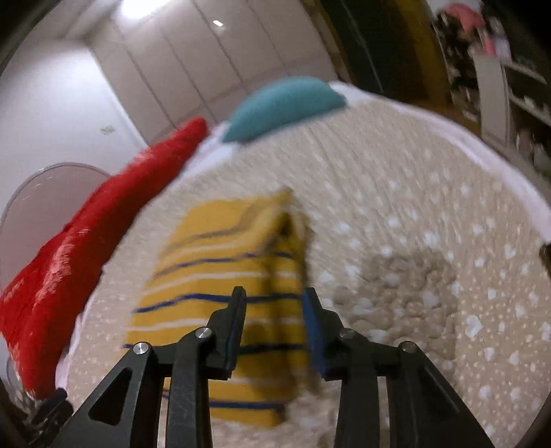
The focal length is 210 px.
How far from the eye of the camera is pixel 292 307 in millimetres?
146

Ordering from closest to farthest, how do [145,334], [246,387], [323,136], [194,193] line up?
[246,387] → [145,334] → [323,136] → [194,193]

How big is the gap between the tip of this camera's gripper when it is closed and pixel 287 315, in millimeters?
24

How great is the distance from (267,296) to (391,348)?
0.093 meters

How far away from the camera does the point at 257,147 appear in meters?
0.510

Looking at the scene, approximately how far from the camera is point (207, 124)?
3.707 feet

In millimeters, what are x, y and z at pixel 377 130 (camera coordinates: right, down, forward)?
(207, -209, 341)

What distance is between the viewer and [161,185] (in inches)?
27.94

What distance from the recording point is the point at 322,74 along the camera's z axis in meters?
1.493

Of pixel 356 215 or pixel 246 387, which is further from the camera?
pixel 356 215

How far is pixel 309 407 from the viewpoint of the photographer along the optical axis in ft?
0.371

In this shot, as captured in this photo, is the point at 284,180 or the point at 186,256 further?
the point at 284,180

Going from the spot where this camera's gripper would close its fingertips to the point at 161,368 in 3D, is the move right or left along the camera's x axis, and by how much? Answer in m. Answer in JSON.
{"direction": "left", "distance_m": 0.044}

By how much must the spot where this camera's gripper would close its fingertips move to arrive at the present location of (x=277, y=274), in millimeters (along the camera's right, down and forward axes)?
(3, -8, 32)

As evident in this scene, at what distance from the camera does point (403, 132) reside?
295 millimetres

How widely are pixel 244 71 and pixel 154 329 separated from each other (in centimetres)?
208.5

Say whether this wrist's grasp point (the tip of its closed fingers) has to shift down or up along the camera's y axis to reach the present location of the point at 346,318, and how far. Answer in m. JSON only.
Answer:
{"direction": "down", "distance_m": 0.029}

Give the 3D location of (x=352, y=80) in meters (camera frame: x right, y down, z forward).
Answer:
(1.004, -1.952, 1.957)

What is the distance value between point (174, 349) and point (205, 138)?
121.4 centimetres

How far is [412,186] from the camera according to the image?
0.211 meters

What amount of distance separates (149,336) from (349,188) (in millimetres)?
288

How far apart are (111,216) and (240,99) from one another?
1.720 m

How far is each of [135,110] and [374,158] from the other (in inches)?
97.80

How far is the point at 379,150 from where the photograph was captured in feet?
0.955

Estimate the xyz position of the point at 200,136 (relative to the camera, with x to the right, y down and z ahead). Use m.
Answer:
(-0.391, -0.552, 1.027)

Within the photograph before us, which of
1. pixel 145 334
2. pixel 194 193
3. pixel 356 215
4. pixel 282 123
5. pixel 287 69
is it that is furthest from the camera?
pixel 287 69

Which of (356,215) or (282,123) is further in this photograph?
(282,123)
